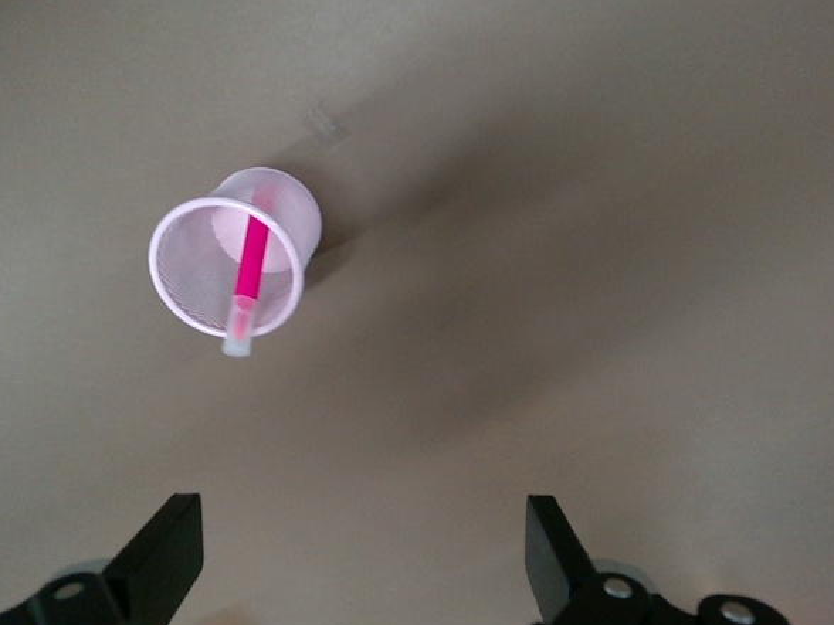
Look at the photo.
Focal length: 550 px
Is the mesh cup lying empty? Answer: No, there's a marker in it.
left or right to line up w/ the pink marker at column 243, row 282? Answer: left
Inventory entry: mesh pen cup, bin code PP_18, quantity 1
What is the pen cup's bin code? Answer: The pen cup's bin code is PP_18.
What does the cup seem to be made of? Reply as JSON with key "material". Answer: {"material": "metal mesh"}
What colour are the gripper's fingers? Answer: Black
What is the depth gap between the gripper fingertips and the pink marker at column 243, row 282, along the approach direction only (inches)? Digits only. Answer: 7.0
